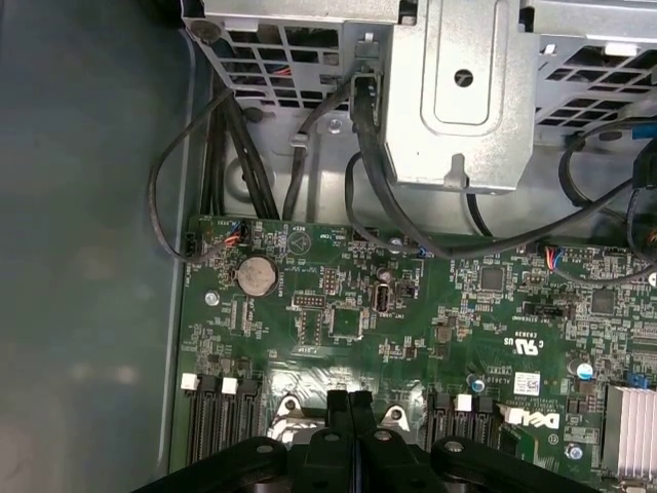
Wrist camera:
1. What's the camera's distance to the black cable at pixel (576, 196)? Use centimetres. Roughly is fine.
Roughly 20 cm from the viewpoint.
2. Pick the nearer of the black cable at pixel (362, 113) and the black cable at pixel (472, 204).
The nearer one is the black cable at pixel (362, 113).
